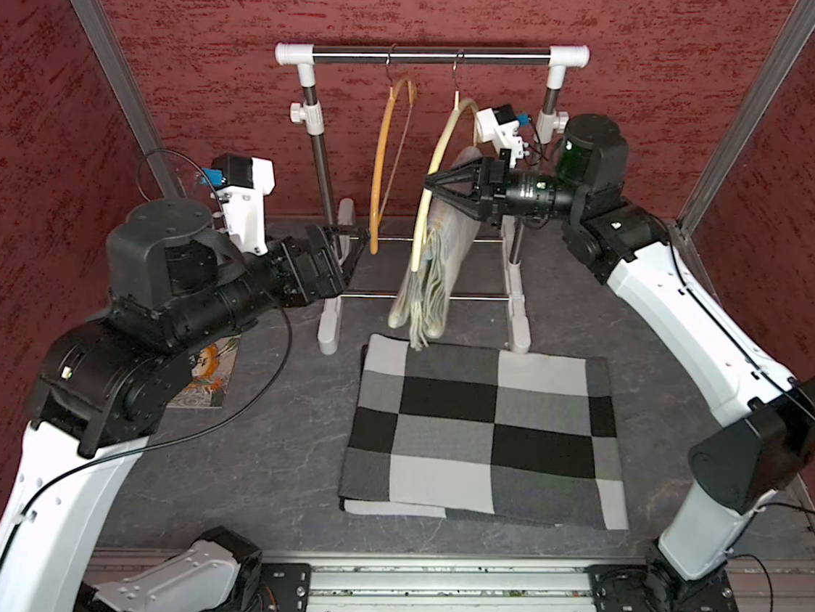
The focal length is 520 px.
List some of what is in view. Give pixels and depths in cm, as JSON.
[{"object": "grey black checkered scarf", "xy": [526, 436], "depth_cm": 89.8}]
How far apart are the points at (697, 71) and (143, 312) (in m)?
1.023
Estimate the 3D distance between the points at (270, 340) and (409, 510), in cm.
41.7
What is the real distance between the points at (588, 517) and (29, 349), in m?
0.873
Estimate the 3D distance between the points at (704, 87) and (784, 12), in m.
0.161
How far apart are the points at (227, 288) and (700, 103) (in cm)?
99.4
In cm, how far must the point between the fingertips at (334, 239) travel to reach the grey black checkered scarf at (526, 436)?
54.1
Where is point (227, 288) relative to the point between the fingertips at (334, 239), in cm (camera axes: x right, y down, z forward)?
-7.0, 4.8, -12.4
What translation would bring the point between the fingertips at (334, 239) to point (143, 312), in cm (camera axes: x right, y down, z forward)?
-11.0, 6.3, -18.3
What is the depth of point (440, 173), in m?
0.655
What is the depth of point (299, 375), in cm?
98.4
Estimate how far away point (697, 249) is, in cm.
125.3
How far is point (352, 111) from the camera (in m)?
1.051
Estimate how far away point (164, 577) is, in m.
0.543
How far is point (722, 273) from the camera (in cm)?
114.9
